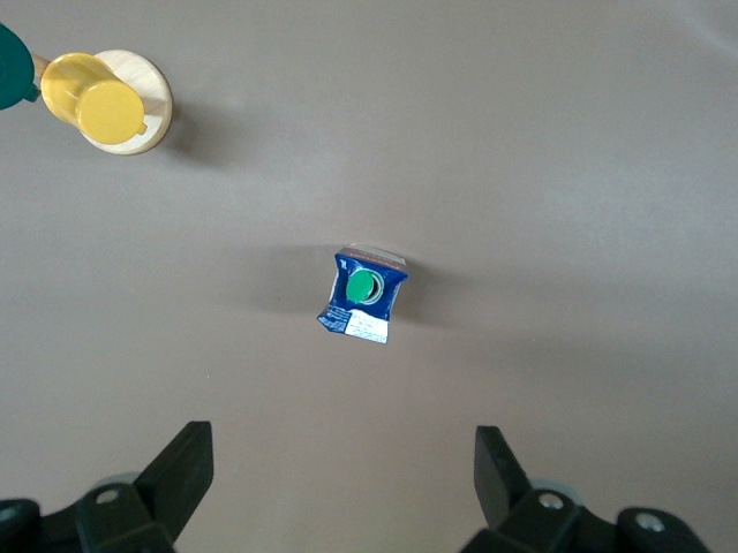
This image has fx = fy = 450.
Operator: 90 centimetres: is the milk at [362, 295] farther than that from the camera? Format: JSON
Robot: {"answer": false}
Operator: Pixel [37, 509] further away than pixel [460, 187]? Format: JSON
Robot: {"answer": false}
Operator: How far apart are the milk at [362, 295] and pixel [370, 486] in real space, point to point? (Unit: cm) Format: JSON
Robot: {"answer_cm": 38.2}
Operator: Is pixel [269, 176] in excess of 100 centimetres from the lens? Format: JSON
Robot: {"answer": false}
